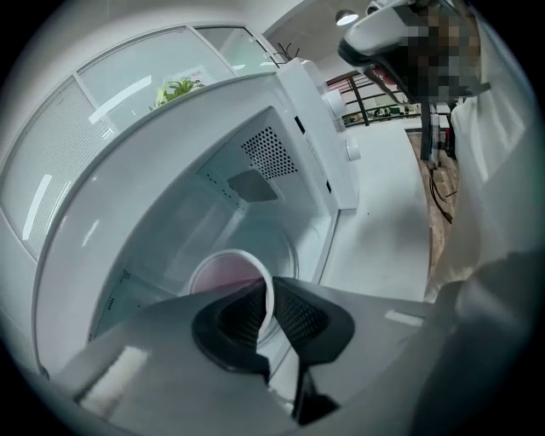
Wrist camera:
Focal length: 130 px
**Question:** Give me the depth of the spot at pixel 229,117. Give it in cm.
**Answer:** 7.2 cm.

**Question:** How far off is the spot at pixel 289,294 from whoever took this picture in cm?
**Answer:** 8.4 cm.

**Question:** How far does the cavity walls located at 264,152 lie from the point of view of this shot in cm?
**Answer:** 15.8 cm.

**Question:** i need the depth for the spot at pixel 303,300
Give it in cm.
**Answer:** 7.0 cm.

